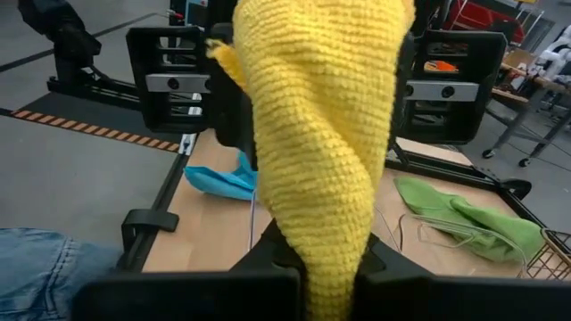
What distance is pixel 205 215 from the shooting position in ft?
1.271

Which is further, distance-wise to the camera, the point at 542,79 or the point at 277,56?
the point at 542,79

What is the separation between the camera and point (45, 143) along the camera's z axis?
1.503 metres

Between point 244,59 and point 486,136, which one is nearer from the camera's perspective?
point 244,59

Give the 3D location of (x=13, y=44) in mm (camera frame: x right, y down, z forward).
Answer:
(-2125, -912, 2226)

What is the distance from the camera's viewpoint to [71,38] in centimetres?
47.8

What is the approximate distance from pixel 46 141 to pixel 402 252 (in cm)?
182.3

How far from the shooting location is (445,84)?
0.493 feet

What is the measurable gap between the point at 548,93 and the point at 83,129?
3.998 metres

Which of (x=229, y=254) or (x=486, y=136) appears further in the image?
(x=486, y=136)

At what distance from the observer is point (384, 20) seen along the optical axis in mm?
69

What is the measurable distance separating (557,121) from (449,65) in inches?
165.34

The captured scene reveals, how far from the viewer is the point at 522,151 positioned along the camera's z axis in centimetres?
336.9

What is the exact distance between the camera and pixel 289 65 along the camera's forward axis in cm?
7.0

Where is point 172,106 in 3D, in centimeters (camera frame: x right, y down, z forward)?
(-6.5, -3.1, 16.2)

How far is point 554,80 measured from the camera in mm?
2748

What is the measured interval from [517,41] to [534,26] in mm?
317

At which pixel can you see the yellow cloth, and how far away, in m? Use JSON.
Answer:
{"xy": [321, 134], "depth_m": 0.069}
